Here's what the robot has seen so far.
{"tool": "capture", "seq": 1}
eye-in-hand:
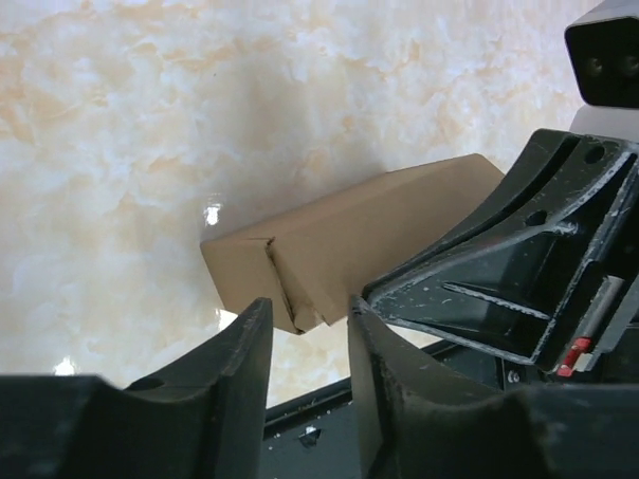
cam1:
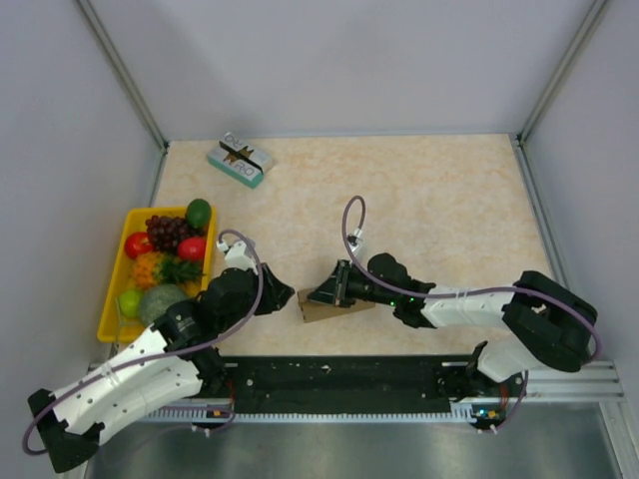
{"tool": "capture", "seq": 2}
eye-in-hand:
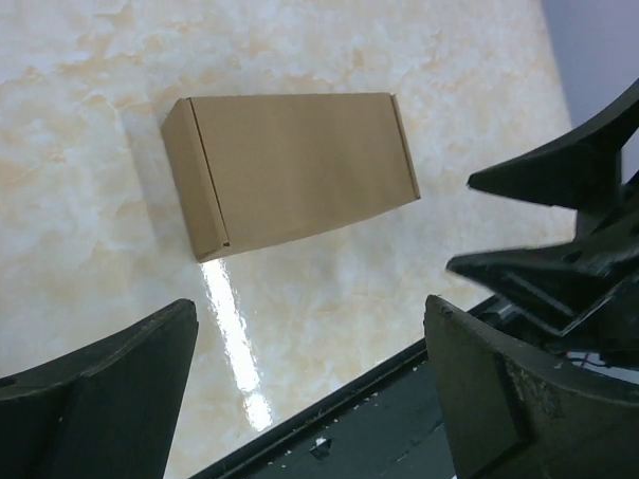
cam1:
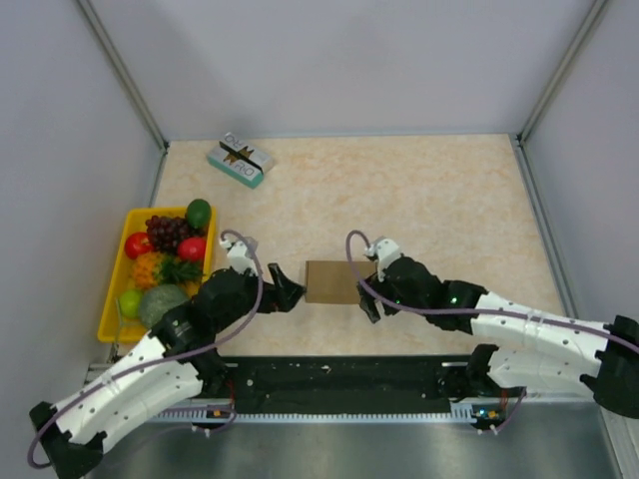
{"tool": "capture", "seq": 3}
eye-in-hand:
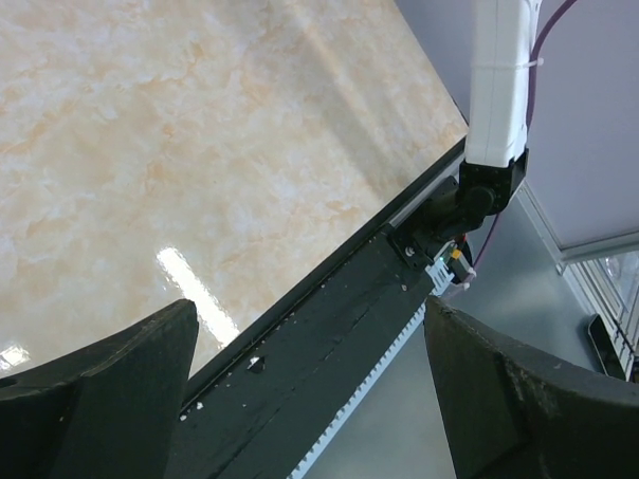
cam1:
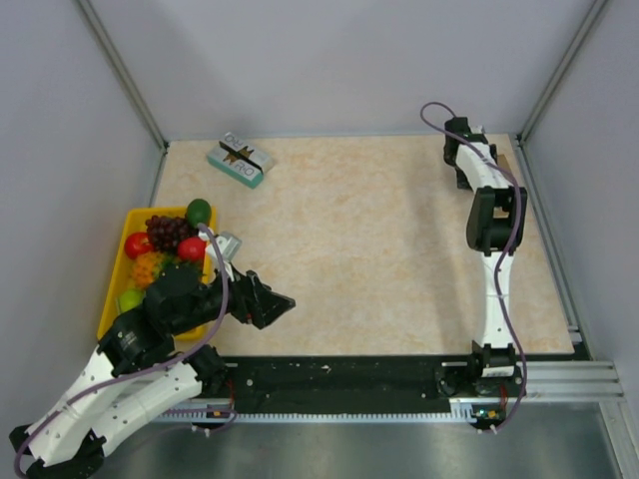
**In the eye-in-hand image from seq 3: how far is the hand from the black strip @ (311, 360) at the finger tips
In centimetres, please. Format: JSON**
{"estimate_cm": 30.6}

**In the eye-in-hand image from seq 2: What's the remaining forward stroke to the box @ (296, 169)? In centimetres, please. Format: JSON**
{"estimate_cm": 14.0}

